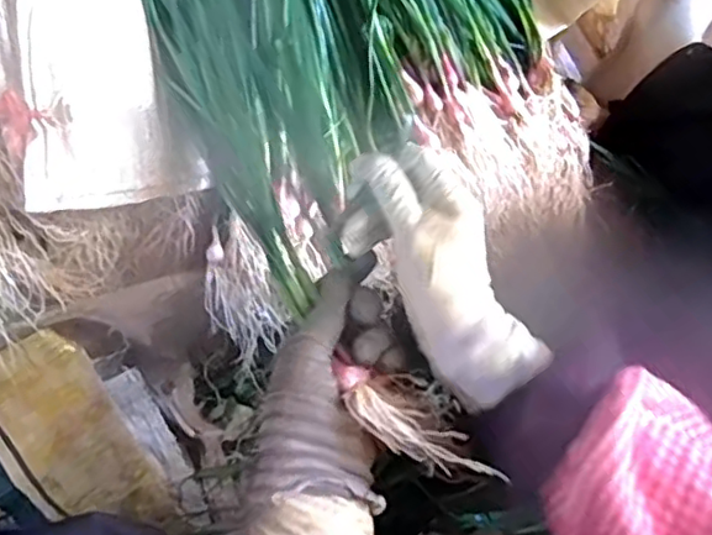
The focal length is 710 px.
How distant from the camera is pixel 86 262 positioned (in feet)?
1.756

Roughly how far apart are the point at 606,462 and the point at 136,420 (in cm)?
39.2

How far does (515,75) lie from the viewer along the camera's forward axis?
24.82 inches

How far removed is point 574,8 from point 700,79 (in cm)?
15.1

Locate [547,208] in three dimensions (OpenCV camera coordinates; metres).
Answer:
(0.167, -0.056, 0.625)

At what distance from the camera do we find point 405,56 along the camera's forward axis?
58.5 centimetres

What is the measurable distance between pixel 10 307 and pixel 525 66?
48.1cm

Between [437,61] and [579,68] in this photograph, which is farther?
[579,68]

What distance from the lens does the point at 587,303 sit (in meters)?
0.634

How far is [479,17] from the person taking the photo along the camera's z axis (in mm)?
632

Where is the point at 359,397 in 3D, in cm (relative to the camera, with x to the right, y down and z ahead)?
(0.1, 6.8, 40.7)

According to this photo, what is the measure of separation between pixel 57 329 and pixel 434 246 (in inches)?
12.14

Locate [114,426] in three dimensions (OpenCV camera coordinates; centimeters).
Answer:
(-19.8, 12.5, 60.0)

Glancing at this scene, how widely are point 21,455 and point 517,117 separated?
1.611ft

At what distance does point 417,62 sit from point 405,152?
0.192m

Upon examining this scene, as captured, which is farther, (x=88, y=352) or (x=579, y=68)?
(x=579, y=68)

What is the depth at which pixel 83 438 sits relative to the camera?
0.589 m

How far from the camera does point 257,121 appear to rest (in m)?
0.544

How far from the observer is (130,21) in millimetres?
530

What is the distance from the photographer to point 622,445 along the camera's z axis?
368mm
